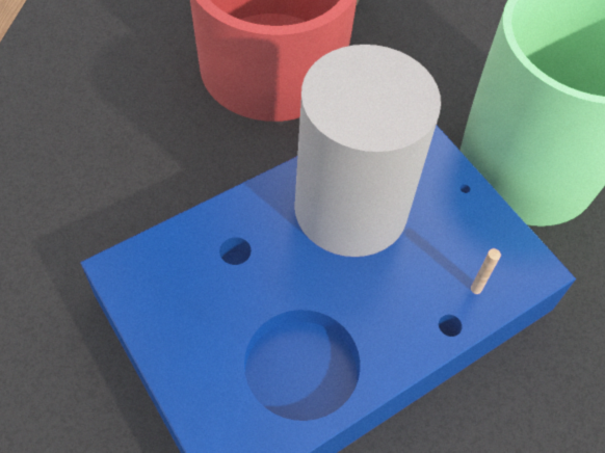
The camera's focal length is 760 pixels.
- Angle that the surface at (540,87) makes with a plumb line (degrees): 0
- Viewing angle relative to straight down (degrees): 31
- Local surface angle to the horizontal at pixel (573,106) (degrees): 90
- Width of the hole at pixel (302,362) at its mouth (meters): 0.040
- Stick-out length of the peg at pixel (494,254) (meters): 0.026
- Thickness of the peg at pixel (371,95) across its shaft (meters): 0.044
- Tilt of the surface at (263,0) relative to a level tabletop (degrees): 88
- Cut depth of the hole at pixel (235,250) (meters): 0.011
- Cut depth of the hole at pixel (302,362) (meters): 0.010
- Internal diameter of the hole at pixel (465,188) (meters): 0.004
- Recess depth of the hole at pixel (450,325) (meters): 0.012
